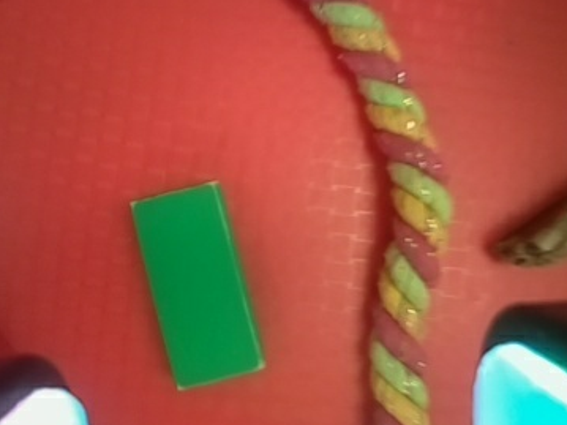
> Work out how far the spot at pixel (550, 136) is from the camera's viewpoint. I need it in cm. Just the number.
18.8
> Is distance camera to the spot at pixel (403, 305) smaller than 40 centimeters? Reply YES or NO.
YES.
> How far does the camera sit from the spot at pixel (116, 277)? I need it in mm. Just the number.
175
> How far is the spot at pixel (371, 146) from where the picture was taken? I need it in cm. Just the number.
18.2
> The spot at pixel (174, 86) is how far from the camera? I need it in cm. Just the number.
17.8
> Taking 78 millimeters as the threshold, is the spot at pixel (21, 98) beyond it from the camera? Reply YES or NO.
YES.
